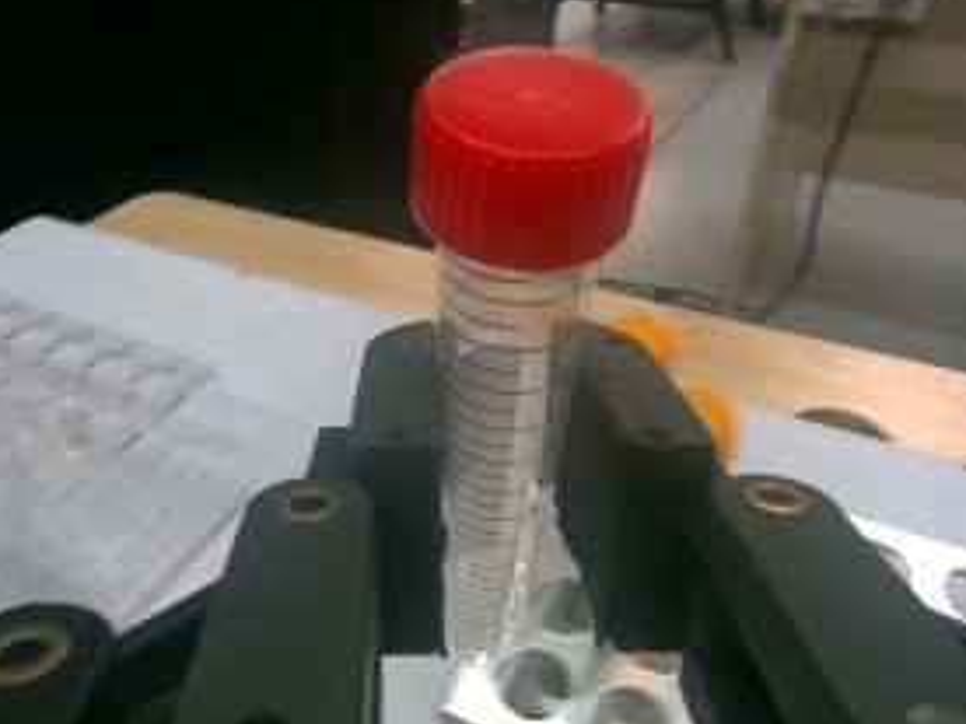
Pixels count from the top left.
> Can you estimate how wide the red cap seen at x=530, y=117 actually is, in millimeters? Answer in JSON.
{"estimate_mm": 19}
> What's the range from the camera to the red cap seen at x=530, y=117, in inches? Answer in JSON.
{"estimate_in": 2.5}
